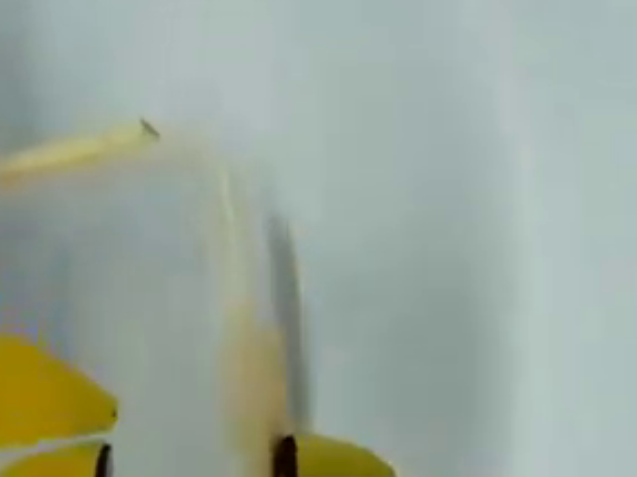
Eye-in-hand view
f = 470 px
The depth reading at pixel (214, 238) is 19.2 cm.
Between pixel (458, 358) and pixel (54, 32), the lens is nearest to pixel (458, 358).
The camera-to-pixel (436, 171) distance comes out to 18.7 cm.
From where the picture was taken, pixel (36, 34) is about 21.0 cm away.
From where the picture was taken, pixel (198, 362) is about 18.9 cm away.
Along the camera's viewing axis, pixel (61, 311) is 19.6 cm out.
